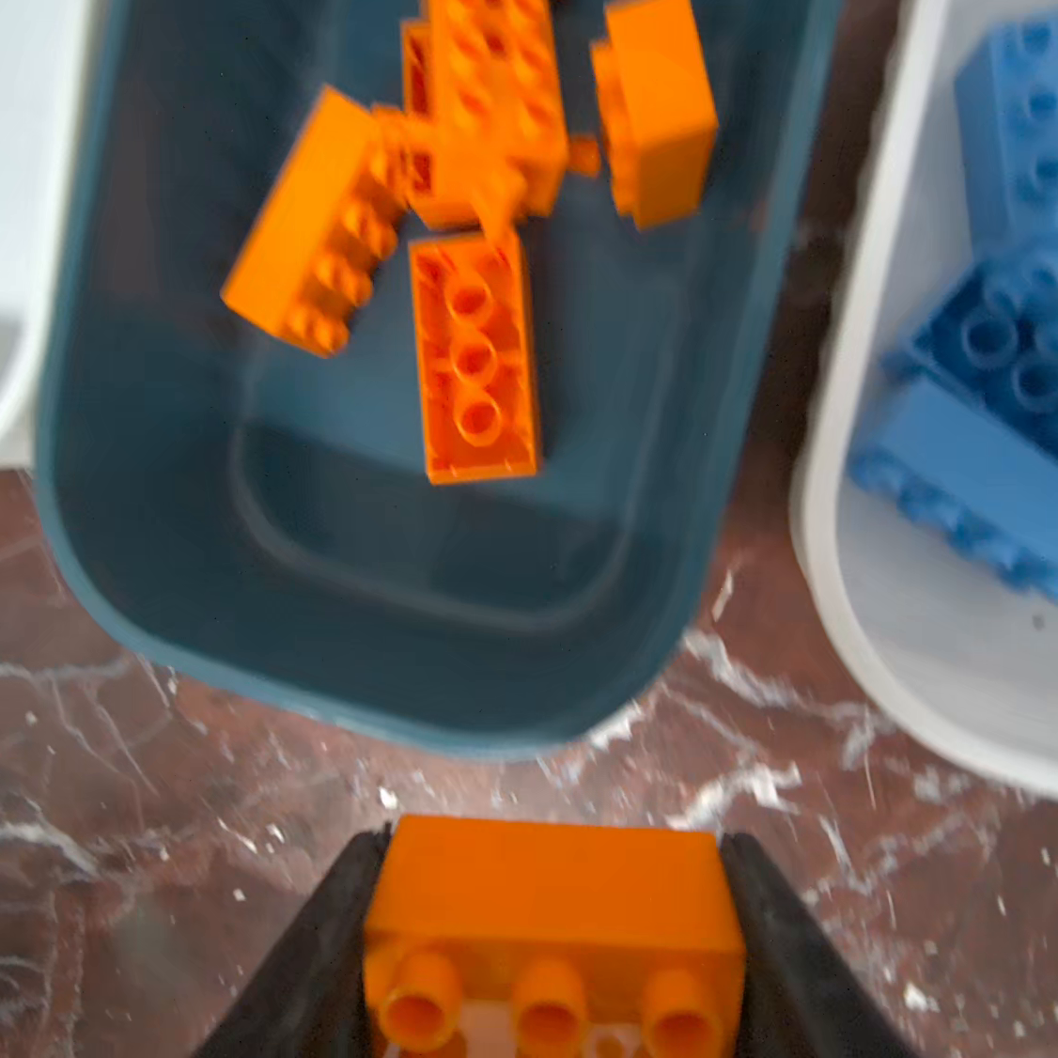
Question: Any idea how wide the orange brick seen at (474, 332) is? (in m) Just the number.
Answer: 0.034

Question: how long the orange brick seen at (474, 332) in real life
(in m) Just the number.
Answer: 0.065

